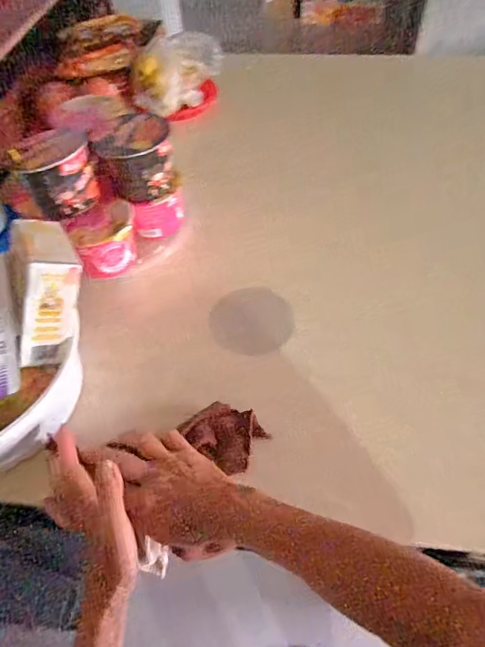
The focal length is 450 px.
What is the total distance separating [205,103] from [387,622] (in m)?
0.862

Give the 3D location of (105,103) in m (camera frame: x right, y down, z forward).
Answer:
(-0.192, -0.308, 0.630)

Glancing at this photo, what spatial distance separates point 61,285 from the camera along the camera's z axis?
16.12 inches

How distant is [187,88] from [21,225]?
22.57 inches

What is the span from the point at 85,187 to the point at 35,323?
0.221 m

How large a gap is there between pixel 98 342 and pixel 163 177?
22.6cm

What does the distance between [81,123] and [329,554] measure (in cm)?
59.6

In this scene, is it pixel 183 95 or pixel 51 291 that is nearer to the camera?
pixel 51 291

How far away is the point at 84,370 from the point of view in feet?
1.718

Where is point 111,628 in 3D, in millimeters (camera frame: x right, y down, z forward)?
(-99, 231, 341)

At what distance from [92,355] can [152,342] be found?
7.4 centimetres

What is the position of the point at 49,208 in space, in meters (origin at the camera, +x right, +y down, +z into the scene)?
(-0.240, -0.144, 0.560)

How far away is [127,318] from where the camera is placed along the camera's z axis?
55.5 cm

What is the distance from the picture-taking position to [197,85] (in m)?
0.870

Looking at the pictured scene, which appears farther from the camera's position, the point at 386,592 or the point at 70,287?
the point at 70,287

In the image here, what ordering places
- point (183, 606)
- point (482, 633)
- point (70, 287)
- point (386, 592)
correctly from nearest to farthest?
point (482, 633), point (386, 592), point (70, 287), point (183, 606)

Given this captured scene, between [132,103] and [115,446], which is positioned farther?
[132,103]

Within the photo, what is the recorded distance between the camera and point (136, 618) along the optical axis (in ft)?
3.776

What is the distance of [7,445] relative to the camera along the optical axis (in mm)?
439

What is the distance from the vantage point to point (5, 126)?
0.754 m

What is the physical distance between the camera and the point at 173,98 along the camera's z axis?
821 millimetres

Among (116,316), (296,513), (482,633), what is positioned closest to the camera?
(482,633)

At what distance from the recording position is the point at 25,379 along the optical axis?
0.442m
